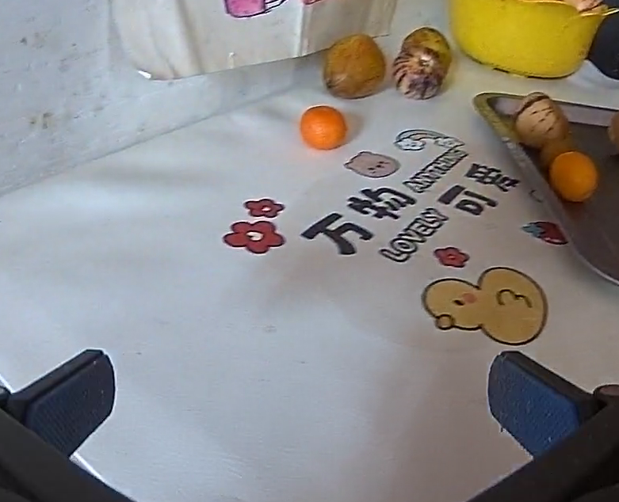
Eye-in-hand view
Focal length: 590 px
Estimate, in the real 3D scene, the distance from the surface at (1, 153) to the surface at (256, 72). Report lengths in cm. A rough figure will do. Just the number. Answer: 22
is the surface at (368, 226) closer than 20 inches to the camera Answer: yes
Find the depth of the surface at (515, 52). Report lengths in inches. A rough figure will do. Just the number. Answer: 23
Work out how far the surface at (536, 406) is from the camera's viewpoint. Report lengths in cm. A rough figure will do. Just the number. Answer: 11
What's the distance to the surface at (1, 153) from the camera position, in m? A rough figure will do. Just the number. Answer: 0.31
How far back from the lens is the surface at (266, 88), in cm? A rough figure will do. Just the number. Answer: 48
